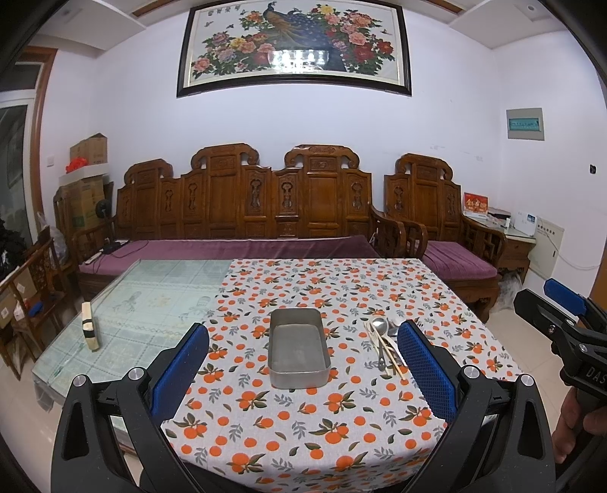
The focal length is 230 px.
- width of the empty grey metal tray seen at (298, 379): 136 mm
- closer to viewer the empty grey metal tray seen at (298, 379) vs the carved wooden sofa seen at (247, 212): The empty grey metal tray
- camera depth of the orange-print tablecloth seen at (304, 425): 332 mm
